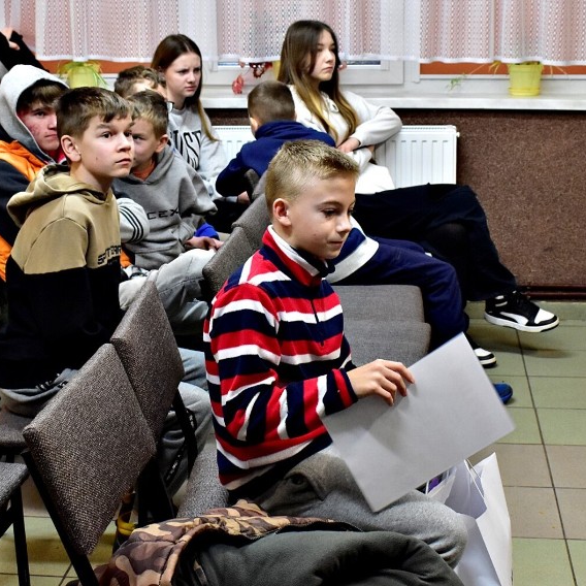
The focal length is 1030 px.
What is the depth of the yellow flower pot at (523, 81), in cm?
434.8
